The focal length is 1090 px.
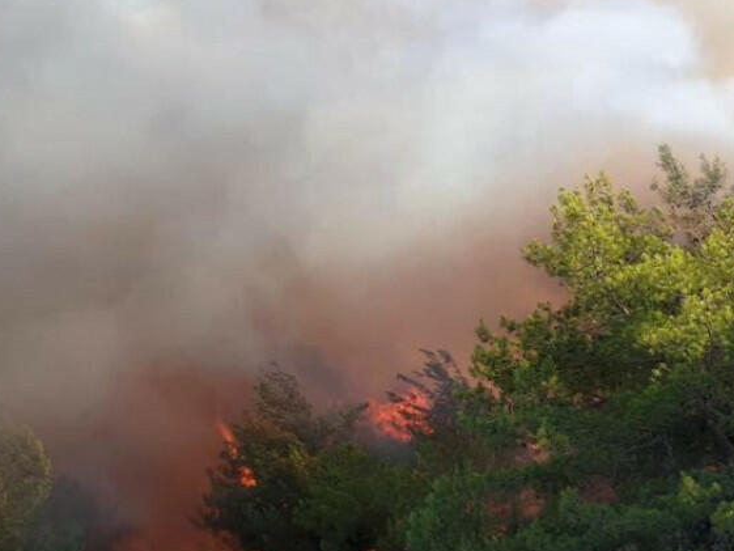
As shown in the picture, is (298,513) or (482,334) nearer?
(482,334)

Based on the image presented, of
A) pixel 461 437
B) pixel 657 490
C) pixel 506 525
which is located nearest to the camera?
pixel 657 490

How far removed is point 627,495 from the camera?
27371 millimetres

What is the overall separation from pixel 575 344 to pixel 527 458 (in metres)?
7.14

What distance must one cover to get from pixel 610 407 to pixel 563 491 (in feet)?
8.86

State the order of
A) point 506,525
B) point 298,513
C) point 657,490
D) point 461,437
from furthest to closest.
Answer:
point 298,513 > point 461,437 > point 506,525 > point 657,490

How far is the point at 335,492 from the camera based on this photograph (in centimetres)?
6476

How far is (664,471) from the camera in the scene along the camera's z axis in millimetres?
27423

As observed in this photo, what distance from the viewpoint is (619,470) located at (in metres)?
27.7

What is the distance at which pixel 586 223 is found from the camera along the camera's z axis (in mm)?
28815

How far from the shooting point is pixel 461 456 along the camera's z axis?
185 ft

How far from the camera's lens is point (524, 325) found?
29042mm

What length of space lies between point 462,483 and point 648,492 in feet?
22.1

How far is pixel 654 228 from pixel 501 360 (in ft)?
19.3

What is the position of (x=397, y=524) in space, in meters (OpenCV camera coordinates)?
(1.53, 12.77, 55.91)

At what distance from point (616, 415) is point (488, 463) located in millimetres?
21937

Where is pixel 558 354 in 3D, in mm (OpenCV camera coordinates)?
(4983, 2054, 28522)

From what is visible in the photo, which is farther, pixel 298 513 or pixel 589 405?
pixel 298 513

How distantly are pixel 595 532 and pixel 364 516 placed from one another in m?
38.7

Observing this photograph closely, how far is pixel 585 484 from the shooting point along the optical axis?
93.7 ft

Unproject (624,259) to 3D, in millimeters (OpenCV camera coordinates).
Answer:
(6781, -410, 28787)

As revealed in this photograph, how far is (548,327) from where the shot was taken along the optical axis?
28793 mm
